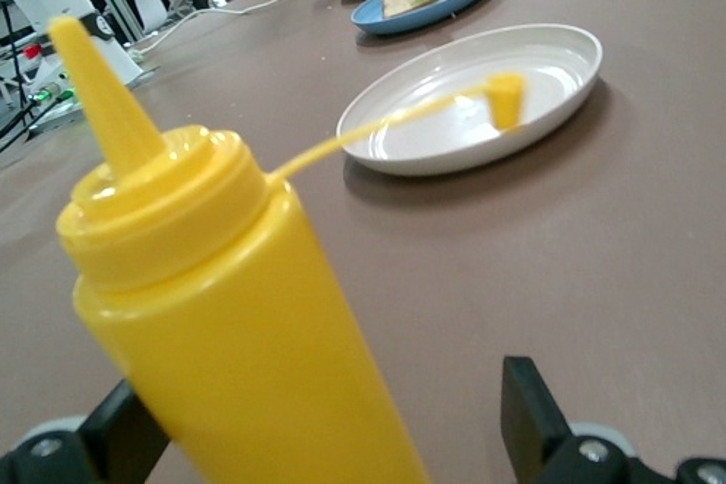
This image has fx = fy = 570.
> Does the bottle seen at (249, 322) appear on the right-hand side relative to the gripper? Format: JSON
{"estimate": false}
